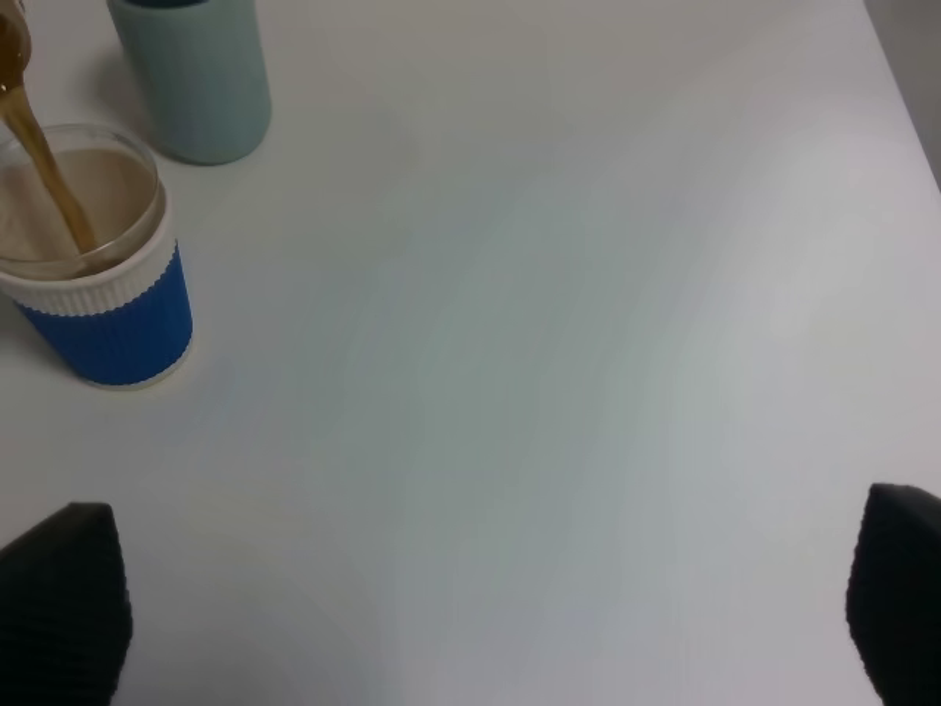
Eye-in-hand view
Treating the picture as a map oriented with north at the top, which is further south: the blue cup at (109,318) or the teal cup at (194,83)? Format: JSON Answer: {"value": "the blue cup"}
If this image were split down the middle into two tiles, which tile would lack the thin brown stream at (43,171), left or right? Format: JSON Answer: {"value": "right"}
To wedge a folded napkin into the gap between the teal cup at (194,83) and the thin brown stream at (43,171), which side of the thin brown stream at (43,171) should it go against, from the camera's view: left or right? Format: JSON Answer: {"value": "right"}
If you covered the right half of this photo with your hand, would most of the blue cup at (109,318) still be visible? Format: JSON Answer: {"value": "yes"}
Should a hand pushing the teal cup at (194,83) toward the gripper rest on its right side, camera's view? Format: JSON Answer: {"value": "no"}
